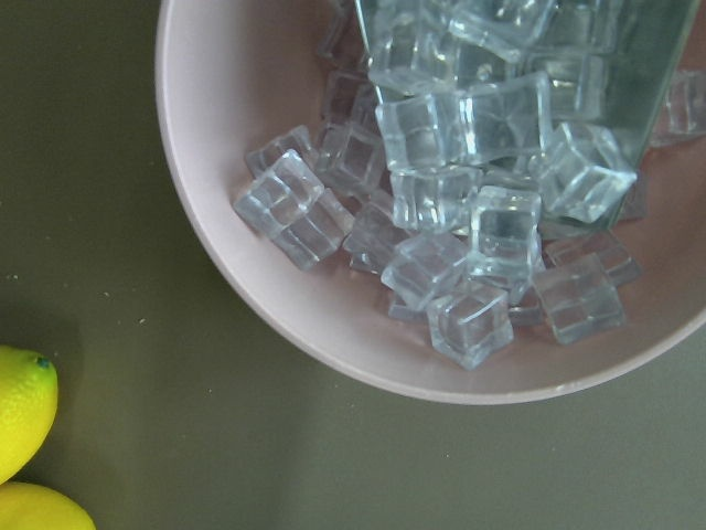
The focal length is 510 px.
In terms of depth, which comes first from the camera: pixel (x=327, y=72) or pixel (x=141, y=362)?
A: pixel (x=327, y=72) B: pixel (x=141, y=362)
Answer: A
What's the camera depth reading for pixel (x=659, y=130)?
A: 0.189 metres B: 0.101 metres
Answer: A
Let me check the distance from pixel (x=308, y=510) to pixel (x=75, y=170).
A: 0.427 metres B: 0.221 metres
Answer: B
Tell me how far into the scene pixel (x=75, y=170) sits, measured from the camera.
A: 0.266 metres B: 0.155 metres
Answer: A
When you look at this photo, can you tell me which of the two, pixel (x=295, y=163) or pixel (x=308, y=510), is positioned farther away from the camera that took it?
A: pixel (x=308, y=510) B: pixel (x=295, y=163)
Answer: A
